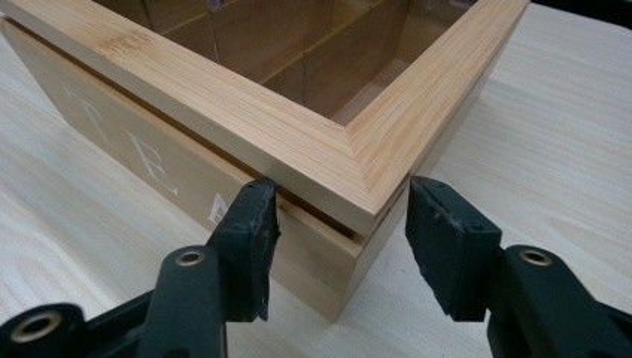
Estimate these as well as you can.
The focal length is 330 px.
**What's the range from the camera to point x=152, y=114, in centimeters?**
about 12.2 cm

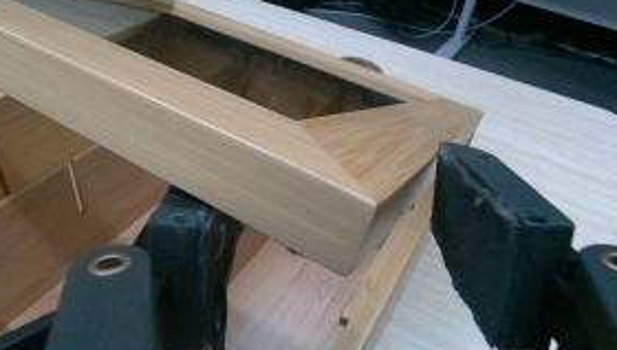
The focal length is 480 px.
**What's the range from the camera to point x=565, y=78, in centimeters?**
about 189.9 cm

